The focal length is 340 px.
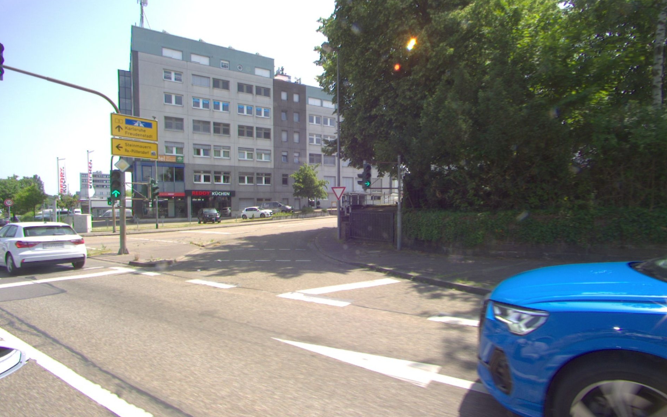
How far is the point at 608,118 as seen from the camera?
921cm

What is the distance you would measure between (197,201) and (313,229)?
80.2 ft

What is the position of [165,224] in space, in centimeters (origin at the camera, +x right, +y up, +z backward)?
(-1833, -172, -3744)

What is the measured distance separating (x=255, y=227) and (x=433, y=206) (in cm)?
2023

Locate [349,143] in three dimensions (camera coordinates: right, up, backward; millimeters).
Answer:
(931, 3628, -19905)

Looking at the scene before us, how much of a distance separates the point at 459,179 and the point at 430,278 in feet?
15.2

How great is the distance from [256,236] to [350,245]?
9.74m

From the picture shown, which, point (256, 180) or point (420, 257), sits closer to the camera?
point (420, 257)

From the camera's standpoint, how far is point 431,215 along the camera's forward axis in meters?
12.0

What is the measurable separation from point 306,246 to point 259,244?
8.38 feet

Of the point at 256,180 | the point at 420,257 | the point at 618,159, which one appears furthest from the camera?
the point at 256,180

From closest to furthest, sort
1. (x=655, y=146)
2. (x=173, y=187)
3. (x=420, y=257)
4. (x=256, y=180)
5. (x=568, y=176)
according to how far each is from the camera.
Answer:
(x=655, y=146) → (x=568, y=176) → (x=420, y=257) → (x=173, y=187) → (x=256, y=180)

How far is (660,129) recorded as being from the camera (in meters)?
8.13

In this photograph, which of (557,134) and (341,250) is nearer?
(557,134)

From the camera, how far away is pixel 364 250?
1392cm

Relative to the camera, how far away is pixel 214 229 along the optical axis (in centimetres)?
3068

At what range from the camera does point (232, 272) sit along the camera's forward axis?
9.46 meters

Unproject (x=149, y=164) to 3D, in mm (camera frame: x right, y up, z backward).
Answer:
(-22900, 5213, -42987)

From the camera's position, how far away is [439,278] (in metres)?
7.62

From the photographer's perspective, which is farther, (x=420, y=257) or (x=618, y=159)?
(x=420, y=257)

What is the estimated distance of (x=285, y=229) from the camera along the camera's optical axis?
28.4 metres

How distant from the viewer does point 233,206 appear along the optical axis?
1910 inches

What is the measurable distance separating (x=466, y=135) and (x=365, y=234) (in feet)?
26.8
